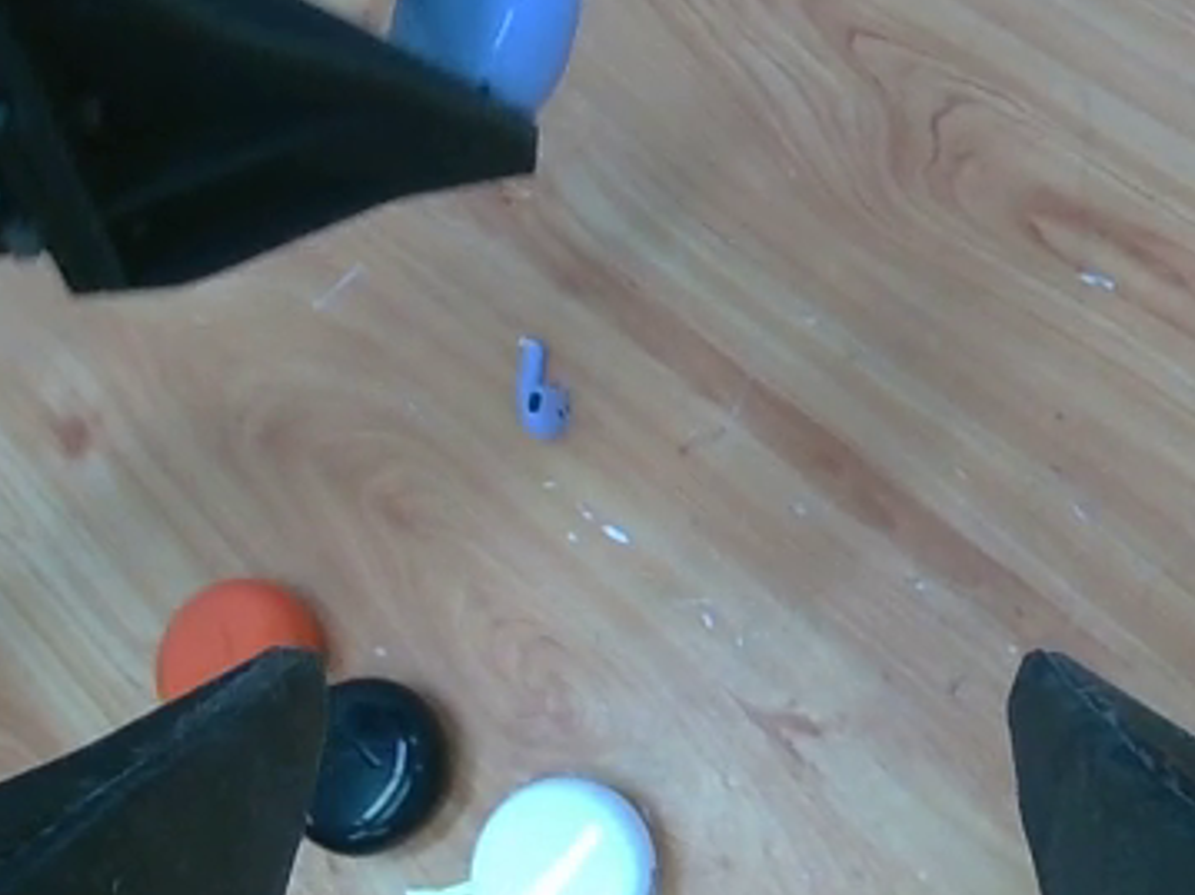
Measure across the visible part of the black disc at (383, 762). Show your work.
Actual size ≈ 4.5 cm
Edge pixels: (368, 850), (397, 683)
Size in the image = √((397 − 368)² + (850 − 683)²) = 169 px
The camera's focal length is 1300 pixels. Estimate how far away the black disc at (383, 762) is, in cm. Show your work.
Distance = focal length × actual size ÷ size in the image = 1300 × 4.5 ÷ 169 = 34.6 cm
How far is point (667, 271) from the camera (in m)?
0.39
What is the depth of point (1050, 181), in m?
0.37
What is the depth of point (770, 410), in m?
0.37
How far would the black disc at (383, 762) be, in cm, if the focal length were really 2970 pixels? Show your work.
Distance = focal length × actual size ÷ size in the image = 2970 × 4.5 ÷ 169 = 79.1 cm
